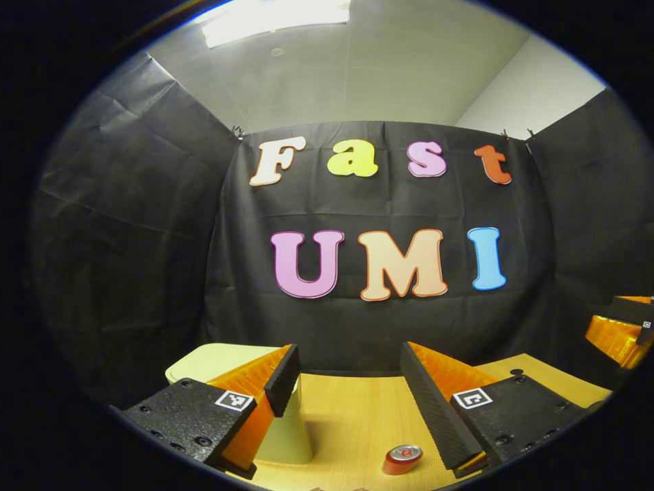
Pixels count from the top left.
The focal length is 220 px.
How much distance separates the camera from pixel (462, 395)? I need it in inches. Pixel (462, 395) sits about 2.2 in away.
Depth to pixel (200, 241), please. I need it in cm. About 85.0 cm.
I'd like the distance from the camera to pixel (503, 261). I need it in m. Roughly 0.648 m.
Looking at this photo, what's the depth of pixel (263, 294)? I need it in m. The camera is 0.839 m from pixel (263, 294).
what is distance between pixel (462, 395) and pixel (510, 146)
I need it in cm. Somewhere around 130.0 cm.
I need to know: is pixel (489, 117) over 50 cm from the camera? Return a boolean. True
